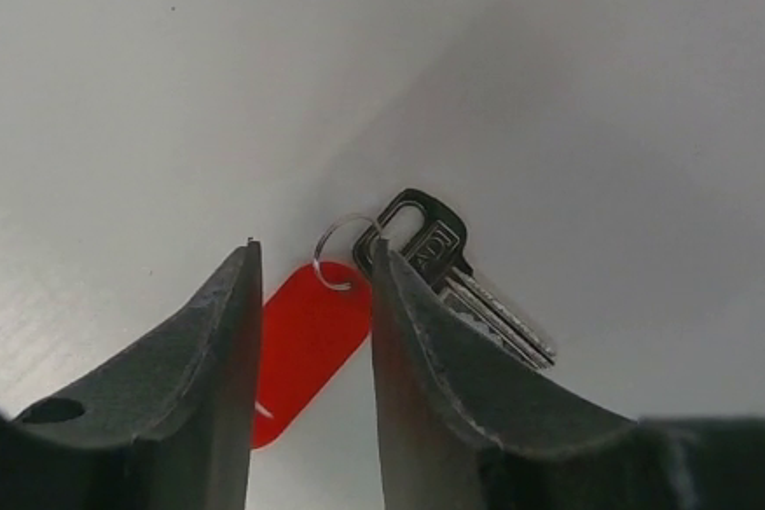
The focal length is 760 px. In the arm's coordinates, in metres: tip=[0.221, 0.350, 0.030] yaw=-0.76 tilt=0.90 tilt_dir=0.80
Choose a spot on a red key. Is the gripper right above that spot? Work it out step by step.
Red key: pixel (306, 346)
Where the gripper would land: (312, 255)
Error right in the picture ≈ -0.001 m
Error up in the picture ≈ -0.020 m
Picture right, in the arm's axes = (cos(yaw), sin(yaw)) = (cos(-0.76), sin(-0.76)) = (0.725, -0.689)
Picture up, in the arm's axes = (-sin(yaw), cos(yaw)) = (0.689, 0.725)
Move = error right * picture right + error up * picture up = -0.001 * (0.725, -0.689) + (-0.020) * (0.689, 0.725) = (-0.015, -0.014) m
Target = tip + move = (0.221, 0.350) + (-0.015, -0.014) = (0.206, 0.336) m
Length of the move = sqrt((-0.015)^2 + (-0.014)^2) = 0.021 m
Lined up (within 0.02 m)? 0.021 >= 0.02, so no
